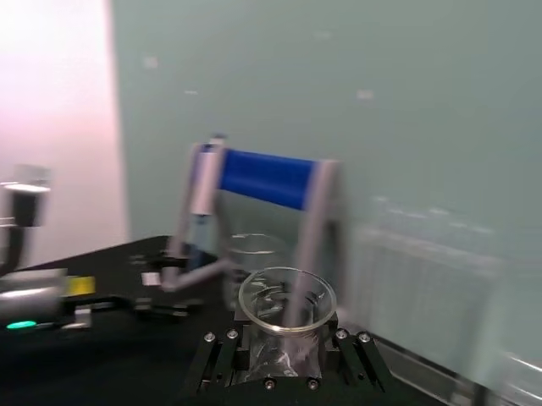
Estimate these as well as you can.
(1) How far from the camera would you say pixel column 228, row 303 is? Reply in plain English.
Solution: I'd estimate 58.5 cm.
(2) How far from the camera would you say pixel column 495, row 309 is? Reply in plain English.
Solution: I'd estimate 40.0 cm.
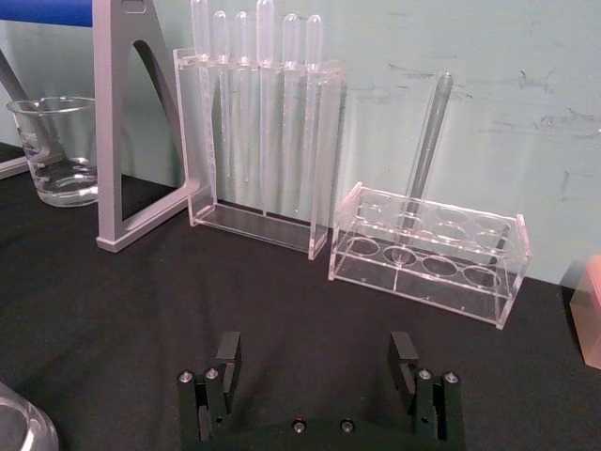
(3) How far from the camera would you say pixel column 80, row 194 is? Reply in plain English.
Solution: I'd estimate 45.5 cm.
(4) How far from the camera would you say pixel column 451, row 167 is? Reply in plain English.
Solution: I'd estimate 35.6 cm.
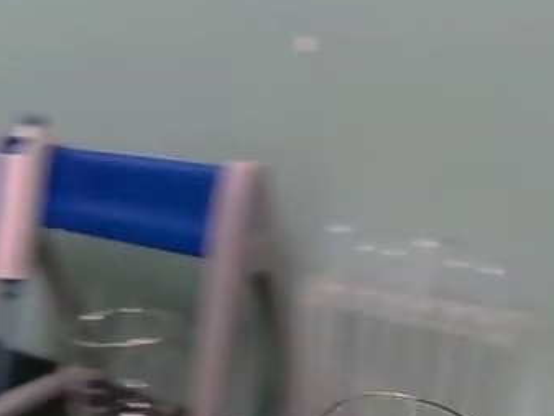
(5) How far from the camera would you say pixel column 53, row 168 is? Reply in plain English.
Solution: I'd estimate 57.5 cm.
(6) How far from the camera would you say pixel column 324, row 115 is? Reply in plain English.
Solution: I'd estimate 52.7 cm.
